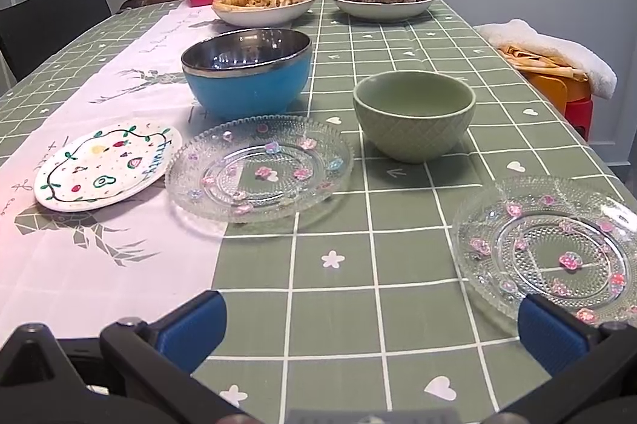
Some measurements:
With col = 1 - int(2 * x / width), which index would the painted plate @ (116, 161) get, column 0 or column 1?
column 1
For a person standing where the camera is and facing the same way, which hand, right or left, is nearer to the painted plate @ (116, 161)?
left
